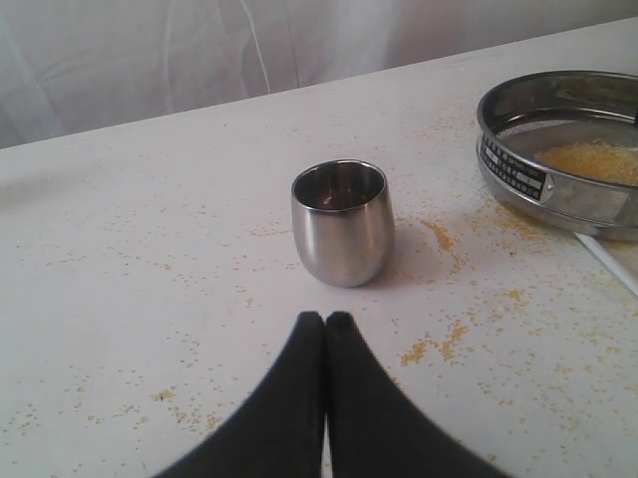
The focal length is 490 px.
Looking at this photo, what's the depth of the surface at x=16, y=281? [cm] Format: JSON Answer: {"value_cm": 41}
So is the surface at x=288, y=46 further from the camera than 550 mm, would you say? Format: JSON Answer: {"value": true}
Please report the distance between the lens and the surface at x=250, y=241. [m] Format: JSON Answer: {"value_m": 0.42}
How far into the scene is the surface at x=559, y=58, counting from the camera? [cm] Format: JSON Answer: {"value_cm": 67}
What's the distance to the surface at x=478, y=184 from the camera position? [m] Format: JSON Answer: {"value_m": 0.44}
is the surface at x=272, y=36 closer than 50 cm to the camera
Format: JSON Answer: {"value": false}
